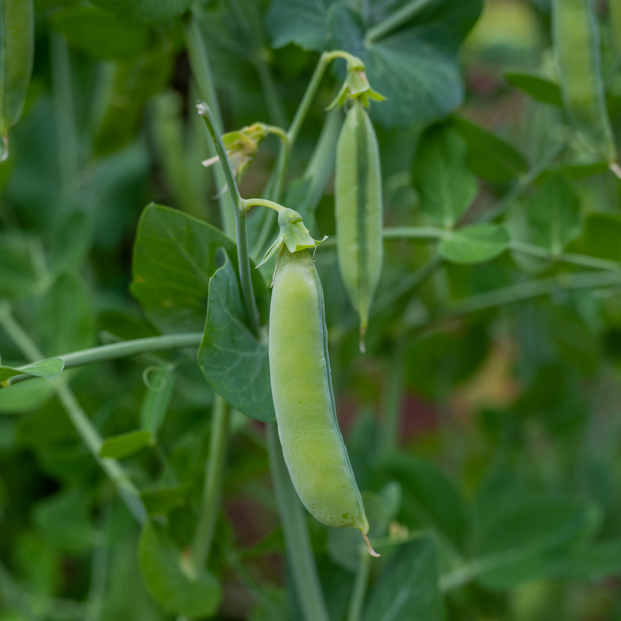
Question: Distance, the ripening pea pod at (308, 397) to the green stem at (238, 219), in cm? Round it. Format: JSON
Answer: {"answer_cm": 4}

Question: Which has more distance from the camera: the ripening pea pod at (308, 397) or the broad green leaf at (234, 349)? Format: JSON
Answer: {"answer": "broad green leaf"}

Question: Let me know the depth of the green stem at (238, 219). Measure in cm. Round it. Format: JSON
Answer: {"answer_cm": 23}

